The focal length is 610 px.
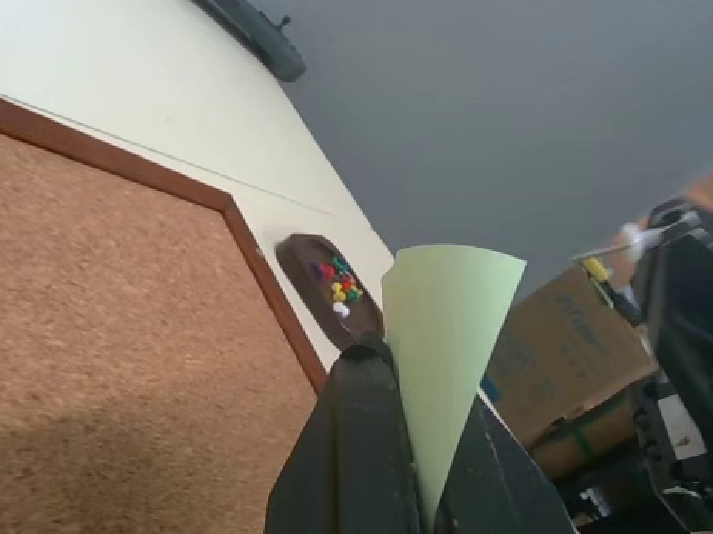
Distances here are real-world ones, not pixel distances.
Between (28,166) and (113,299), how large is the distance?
5.8 cm

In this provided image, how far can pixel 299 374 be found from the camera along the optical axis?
282mm

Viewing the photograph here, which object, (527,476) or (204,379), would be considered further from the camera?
(204,379)

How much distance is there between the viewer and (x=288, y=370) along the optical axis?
0.276m

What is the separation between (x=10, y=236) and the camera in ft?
0.598

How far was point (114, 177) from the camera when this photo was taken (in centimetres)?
25.7

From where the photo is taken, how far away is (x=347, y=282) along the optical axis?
0.418 meters

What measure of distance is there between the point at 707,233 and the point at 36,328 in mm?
174

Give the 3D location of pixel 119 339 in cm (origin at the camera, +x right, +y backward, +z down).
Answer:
(-7.7, -19.3, 2.4)

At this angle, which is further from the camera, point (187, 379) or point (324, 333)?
point (324, 333)

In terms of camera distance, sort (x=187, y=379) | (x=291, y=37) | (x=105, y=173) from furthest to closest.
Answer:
1. (x=291, y=37)
2. (x=105, y=173)
3. (x=187, y=379)

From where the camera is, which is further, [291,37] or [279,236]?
[291,37]

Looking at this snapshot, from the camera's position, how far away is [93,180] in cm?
24.2

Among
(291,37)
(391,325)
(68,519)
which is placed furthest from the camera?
(291,37)

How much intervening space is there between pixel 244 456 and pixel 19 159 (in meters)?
0.132

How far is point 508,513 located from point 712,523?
0.169 m

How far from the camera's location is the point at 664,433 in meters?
0.201

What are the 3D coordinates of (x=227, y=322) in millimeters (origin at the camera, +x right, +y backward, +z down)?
(-56, -258, 25)

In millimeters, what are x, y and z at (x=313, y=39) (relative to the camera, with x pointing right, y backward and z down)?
(-59, -833, -306)

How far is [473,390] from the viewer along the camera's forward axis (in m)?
0.072

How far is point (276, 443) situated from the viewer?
0.228 meters
